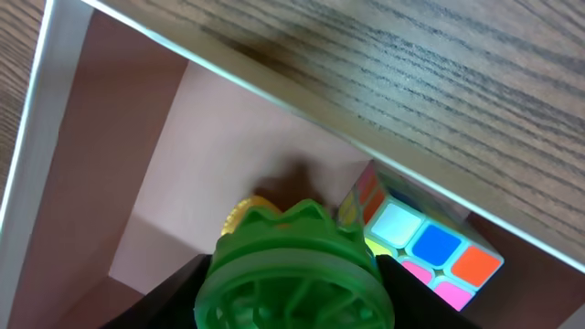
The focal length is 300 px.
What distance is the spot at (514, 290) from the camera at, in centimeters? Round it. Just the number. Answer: 12
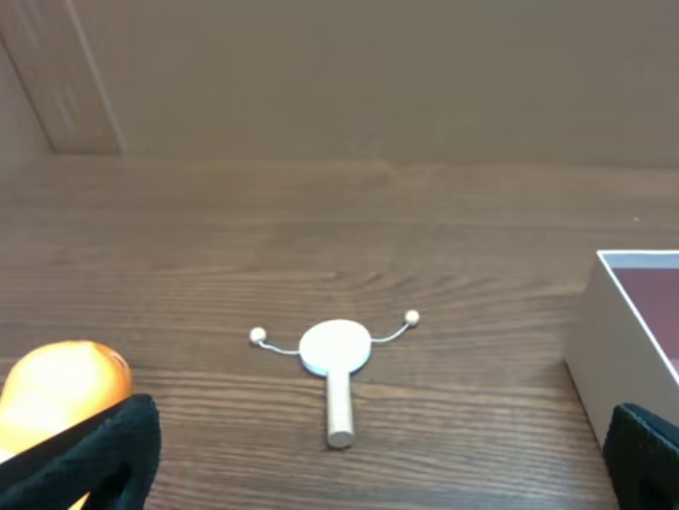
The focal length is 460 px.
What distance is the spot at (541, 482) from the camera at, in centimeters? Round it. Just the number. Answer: 24
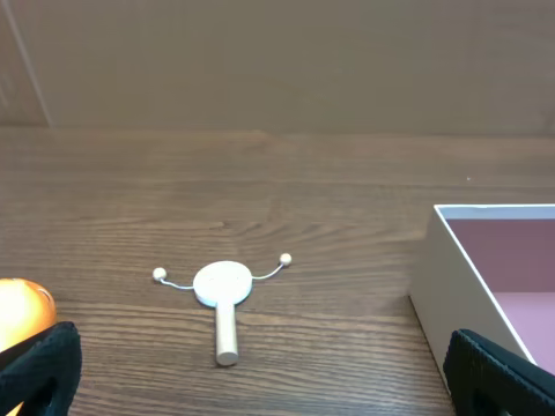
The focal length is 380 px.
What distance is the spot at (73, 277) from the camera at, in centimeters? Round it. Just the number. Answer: 34
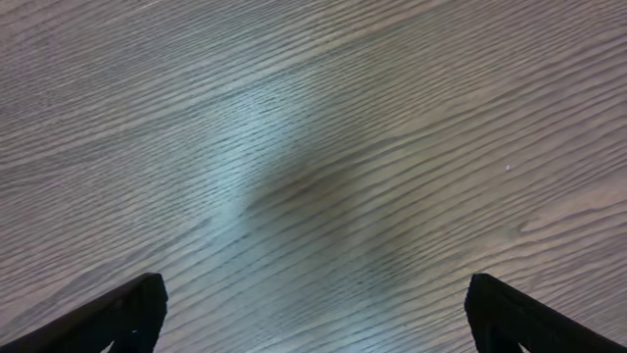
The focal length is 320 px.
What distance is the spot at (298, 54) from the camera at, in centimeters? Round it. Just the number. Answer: 25
